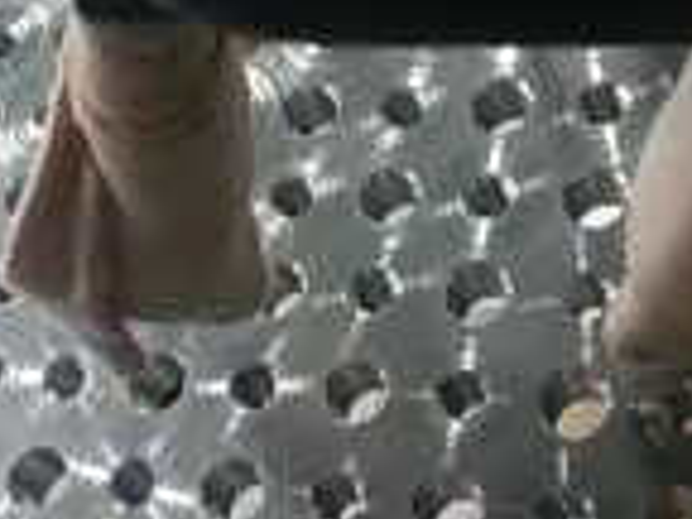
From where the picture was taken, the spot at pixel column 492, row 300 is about 18.5 cm away.
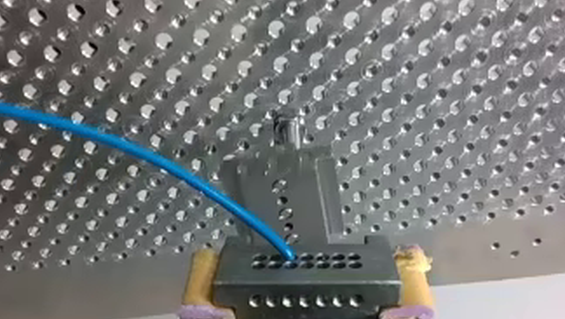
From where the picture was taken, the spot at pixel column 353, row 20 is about 29.0 cm away.
